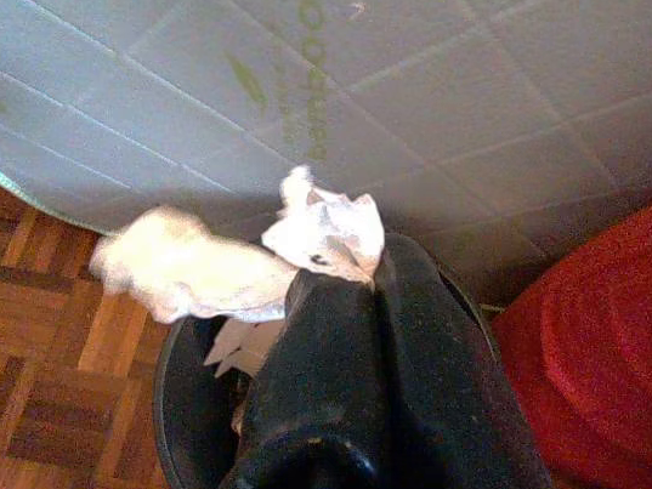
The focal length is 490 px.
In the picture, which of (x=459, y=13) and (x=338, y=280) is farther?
(x=459, y=13)

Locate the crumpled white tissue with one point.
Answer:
(243, 255)

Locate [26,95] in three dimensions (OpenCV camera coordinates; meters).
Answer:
(-0.250, -0.125, 0.413)

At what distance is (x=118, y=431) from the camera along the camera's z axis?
72.1 cm

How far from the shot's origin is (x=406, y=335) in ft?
0.210

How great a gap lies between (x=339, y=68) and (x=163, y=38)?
0.373 ft

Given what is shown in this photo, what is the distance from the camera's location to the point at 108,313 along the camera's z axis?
0.780m

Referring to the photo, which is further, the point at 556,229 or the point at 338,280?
the point at 556,229

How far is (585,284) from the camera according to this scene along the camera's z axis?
0.358 m

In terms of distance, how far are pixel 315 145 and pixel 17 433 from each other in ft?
2.103

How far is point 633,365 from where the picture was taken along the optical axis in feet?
1.093

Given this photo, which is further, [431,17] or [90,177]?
[90,177]

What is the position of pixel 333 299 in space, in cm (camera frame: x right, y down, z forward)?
(0.1, 0.8, 7.1)

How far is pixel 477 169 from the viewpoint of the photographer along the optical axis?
408 millimetres

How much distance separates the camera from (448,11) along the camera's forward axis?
0.252 meters

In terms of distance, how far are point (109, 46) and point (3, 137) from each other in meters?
0.251

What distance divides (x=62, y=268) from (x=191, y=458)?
508 mm

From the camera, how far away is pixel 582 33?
0.821 feet
